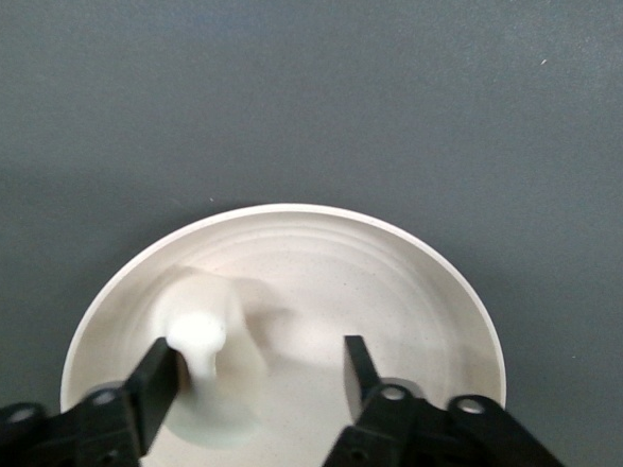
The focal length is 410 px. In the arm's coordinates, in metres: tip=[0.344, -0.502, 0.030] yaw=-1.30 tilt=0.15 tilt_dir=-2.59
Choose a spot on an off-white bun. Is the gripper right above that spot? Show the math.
Off-white bun: at (204, 345)
Where the gripper would land: (262, 336)
Error right in the picture ≈ -0.018 m
Error up in the picture ≈ 0.023 m, after correcting for the viewing angle (in raw pixels, the point is below the landing spot)
Picture right, in the arm's axes = (cos(yaw), sin(yaw)) = (cos(-1.30), sin(-1.30)) = (0.267, -0.964)
Picture up, in the arm's axes = (-sin(yaw), cos(yaw)) = (0.964, 0.267)
Move = error right * picture right + error up * picture up = -0.018 * (0.267, -0.964) + 0.023 * (0.964, 0.267) = (0.017, 0.023) m
New position = tip + move = (0.344, -0.502) + (0.017, 0.023) = (0.361, -0.479) m
Length of the move = sqrt(0.017^2 + 0.023^2) = 0.029 m
Lined up (within 0.02 m)? 0.029 >= 0.02, so no
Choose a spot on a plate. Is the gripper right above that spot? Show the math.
Plate: at (400, 277)
Where the gripper would land: (262, 336)
Error right in the picture ≈ 0.063 m
Error up in the picture ≈ 0.029 m
Picture right, in the arm's axes = (cos(yaw), sin(yaw)) = (cos(-1.30), sin(-1.30)) = (0.267, -0.964)
Picture up, in the arm's axes = (-sin(yaw), cos(yaw)) = (0.964, 0.267)
Move = error right * picture right + error up * picture up = 0.063 * (0.267, -0.964) + 0.029 * (0.964, 0.267) = (0.045, -0.053) m
New position = tip + move = (0.344, -0.502) + (0.045, -0.053) = (0.389, -0.555) m
Length of the move = sqrt(0.045^2 + (-0.053)^2) = 0.070 m
Lined up (within 0.02 m)? 0.070 >= 0.02, so no
